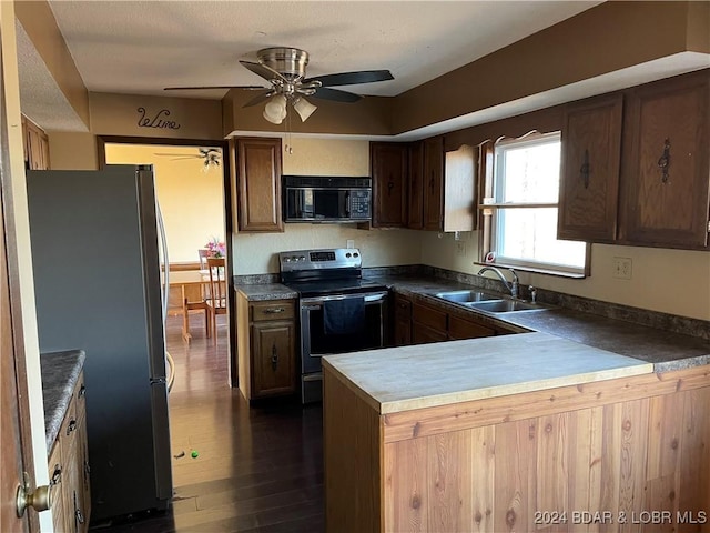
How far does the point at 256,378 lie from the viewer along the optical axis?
404cm

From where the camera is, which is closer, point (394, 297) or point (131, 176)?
point (131, 176)

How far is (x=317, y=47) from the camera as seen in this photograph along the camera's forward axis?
2832 mm

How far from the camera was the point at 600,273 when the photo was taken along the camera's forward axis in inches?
118

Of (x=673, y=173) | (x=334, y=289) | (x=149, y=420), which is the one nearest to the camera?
(x=673, y=173)

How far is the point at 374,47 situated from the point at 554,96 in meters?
0.99

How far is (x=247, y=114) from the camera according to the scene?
3828 millimetres

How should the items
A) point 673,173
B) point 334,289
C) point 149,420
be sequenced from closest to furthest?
point 673,173
point 149,420
point 334,289

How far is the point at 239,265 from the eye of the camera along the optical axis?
4410 millimetres

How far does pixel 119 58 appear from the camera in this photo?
10.0 ft

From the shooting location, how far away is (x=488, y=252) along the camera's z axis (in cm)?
403

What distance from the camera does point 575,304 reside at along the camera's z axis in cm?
318

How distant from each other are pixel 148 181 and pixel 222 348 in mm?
3515

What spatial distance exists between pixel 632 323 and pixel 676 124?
3.48ft

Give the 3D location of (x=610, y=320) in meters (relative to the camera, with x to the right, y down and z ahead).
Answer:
(1.40, 0.29, 2.88)

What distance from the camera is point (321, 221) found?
4344 mm

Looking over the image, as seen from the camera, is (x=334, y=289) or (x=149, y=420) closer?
(x=149, y=420)

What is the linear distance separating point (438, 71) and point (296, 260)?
1.92 metres

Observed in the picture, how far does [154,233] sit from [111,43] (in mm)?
1078

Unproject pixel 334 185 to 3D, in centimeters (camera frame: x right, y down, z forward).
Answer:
(-17, -67, 437)

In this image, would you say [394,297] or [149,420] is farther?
[394,297]

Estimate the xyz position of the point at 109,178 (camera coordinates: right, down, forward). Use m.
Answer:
(-1.16, -0.41, 2.47)

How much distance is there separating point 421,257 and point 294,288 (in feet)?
4.49
